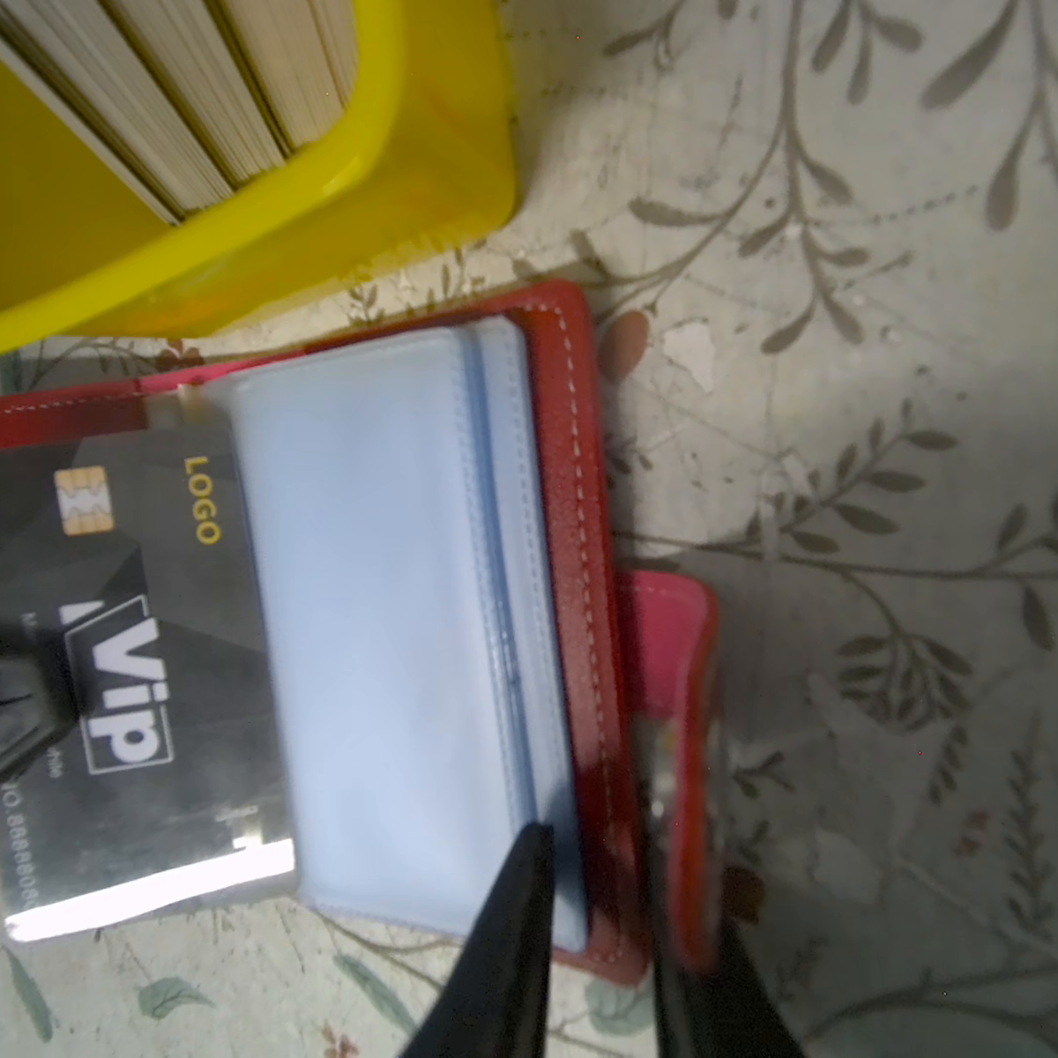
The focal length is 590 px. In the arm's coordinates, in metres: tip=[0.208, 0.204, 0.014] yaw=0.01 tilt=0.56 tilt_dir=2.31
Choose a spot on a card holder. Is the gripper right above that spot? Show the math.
Card holder: at (575, 512)
Where the gripper would land: (599, 855)
Gap right in the image ≈ -0.001 m
Gap up in the image ≈ 0.051 m
Image right, in the arm's axes = (cos(yaw), sin(yaw)) = (cos(0.01), sin(0.01)) = (1.000, 0.010)
Image up, in the arm's axes = (-sin(yaw), cos(yaw)) = (-0.010, 1.000)
Move = gap right · image right + gap up · image up = -0.001 · (1.000, 0.010) + 0.051 · (-0.010, 1.000) = (-0.002, 0.051) m
New position = tip + move = (0.208, 0.204) + (-0.002, 0.051) = (0.206, 0.255) m
Distance to move = √((-0.002)² + 0.051²) = 0.051 m
Lined up (within 0.02 m)? 0.051 ≥ 0.02, so no
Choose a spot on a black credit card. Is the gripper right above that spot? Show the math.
Black credit card: at (154, 567)
Where the gripper would land: (599, 855)
Gap right in the image ≈ -0.085 m
Gap up in the image ≈ 0.041 m
Image right, in the arm's axes = (cos(yaw), sin(yaw)) = (cos(0.01), sin(0.01)) = (1.000, 0.010)
Image up, in the arm's axes = (-sin(yaw), cos(yaw)) = (-0.010, 1.000)
Move = gap right · image right + gap up · image up = -0.085 · (1.000, 0.010) + 0.041 · (-0.010, 1.000) = (-0.085, 0.040) m
New position = tip + move = (0.208, 0.204) + (-0.085, 0.040) = (0.123, 0.244) m
Distance to move = √((-0.085)² + 0.040²) = 0.094 m
Lined up (within 0.02 m)? 0.094 ≥ 0.02, so no
